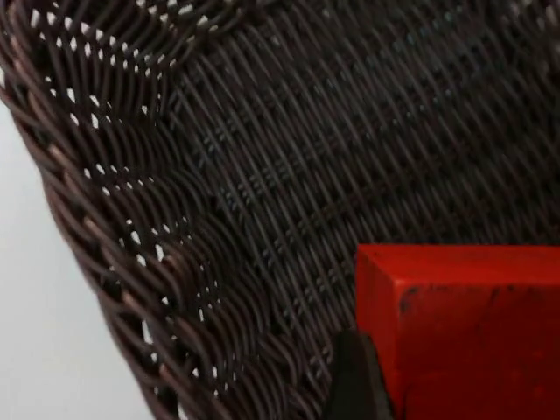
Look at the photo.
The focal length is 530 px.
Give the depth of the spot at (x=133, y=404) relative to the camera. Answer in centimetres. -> Depth: 21.4 cm.
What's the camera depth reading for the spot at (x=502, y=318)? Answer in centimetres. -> About 8.9 cm.
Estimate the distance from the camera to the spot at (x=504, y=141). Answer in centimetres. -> It's about 19.8 cm away.
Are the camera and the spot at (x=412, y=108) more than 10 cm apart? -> yes
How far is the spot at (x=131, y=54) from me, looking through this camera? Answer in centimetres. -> It's 19.0 cm away.
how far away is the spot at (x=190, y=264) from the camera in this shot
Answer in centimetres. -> Estimated at 17.3 cm.
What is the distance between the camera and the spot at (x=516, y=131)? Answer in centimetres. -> About 19.8 cm from the camera.
